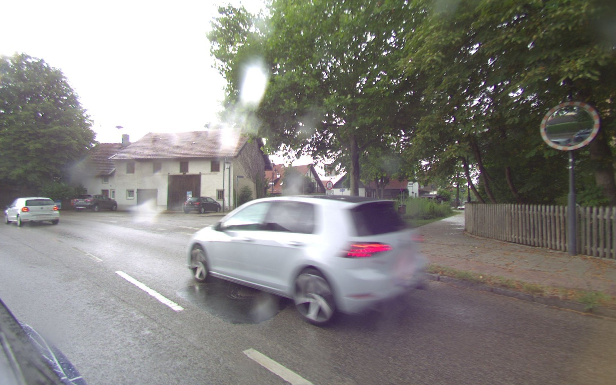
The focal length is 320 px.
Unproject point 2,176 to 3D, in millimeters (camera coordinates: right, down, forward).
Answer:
(-26336, -1293, 27985)

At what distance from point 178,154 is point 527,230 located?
30.6m

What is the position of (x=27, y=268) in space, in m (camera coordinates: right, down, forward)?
(-5.74, 1.55, 6.66)

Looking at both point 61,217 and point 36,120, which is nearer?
point 61,217

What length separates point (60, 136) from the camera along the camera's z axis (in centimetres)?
2921

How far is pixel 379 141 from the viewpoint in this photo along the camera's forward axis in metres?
15.1

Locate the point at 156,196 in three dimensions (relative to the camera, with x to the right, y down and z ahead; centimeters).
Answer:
(-1514, 49, 3291)

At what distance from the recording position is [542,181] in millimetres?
10527

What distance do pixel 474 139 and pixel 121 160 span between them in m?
33.2

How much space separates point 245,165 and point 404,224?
32400 mm

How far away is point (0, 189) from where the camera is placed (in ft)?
115

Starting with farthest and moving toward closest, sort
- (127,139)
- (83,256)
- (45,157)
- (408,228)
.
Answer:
(127,139), (45,157), (83,256), (408,228)

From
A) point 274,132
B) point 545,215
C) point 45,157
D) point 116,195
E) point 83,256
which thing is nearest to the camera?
point 545,215

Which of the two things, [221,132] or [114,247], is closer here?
[114,247]

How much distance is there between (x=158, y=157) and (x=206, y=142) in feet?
16.9

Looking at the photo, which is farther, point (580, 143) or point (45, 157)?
point (45, 157)

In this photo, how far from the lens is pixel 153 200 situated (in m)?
32.9

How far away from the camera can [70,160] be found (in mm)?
31513

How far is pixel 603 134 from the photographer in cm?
628

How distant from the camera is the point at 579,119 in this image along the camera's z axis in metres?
6.46

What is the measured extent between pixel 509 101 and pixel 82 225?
19842mm

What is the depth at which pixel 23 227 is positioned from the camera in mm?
15315

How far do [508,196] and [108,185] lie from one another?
36.1 m
